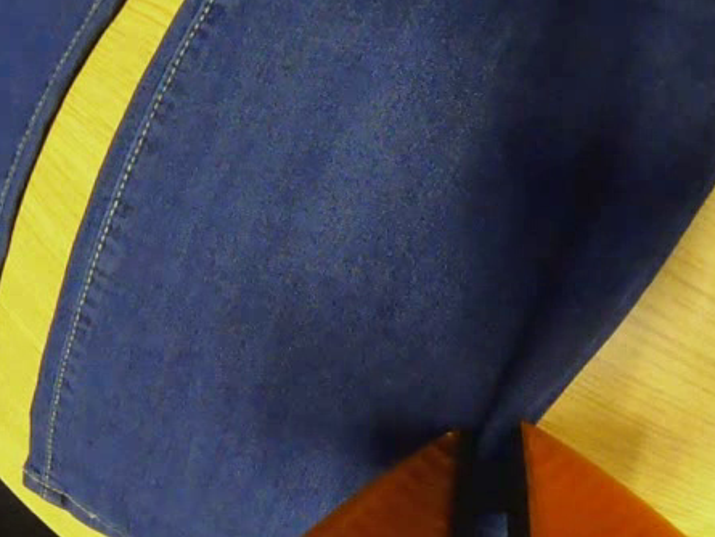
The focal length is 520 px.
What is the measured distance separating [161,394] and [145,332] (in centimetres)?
2.5

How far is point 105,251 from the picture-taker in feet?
0.595

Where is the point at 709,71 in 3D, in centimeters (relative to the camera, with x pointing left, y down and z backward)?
(-9.6, -6.4, -10.9)

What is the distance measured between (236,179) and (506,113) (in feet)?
0.283

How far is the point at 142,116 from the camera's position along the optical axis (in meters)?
0.176

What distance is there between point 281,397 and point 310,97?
10.4cm

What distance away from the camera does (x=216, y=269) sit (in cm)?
16.3

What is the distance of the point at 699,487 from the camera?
0.391 feet

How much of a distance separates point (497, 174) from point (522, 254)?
2.6cm

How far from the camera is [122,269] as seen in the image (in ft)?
0.585

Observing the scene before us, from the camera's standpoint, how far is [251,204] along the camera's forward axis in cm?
15.8

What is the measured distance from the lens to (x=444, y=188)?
13.7 cm

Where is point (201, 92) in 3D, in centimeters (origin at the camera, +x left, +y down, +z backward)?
(5.8, -6.7, -16.6)

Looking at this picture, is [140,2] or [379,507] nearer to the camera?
[379,507]

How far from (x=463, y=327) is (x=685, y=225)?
0.227 feet

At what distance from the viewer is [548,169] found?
12.7cm

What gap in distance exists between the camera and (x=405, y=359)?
142 millimetres

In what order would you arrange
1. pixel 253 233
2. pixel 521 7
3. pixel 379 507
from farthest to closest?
1. pixel 253 233
2. pixel 521 7
3. pixel 379 507

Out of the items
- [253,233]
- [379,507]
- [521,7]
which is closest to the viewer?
[379,507]

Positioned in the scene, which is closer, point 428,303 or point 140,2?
point 428,303

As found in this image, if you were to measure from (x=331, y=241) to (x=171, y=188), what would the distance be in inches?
2.60

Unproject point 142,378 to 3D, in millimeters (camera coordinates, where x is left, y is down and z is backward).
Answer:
(82, 46, -177)
